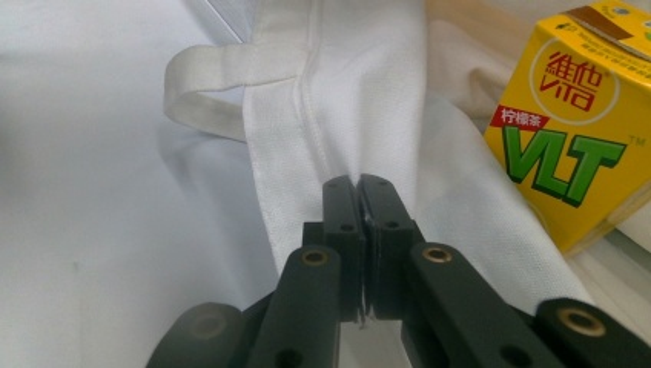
What depth would a depth sensor at the camera report for the point at (22,49)? A rough figure will do.
28 centimeters
Now determine: the point at (79,28) or the point at (135,345), which is farther from the camera?
the point at (79,28)
what is distance between the point at (204,69) and the white fabric seen at (338,146)
A rough figure will do.
10 centimeters
I'd like to know which is nearer the camera: the white fabric seen at (338,146) or the point at (204,69).
the white fabric seen at (338,146)
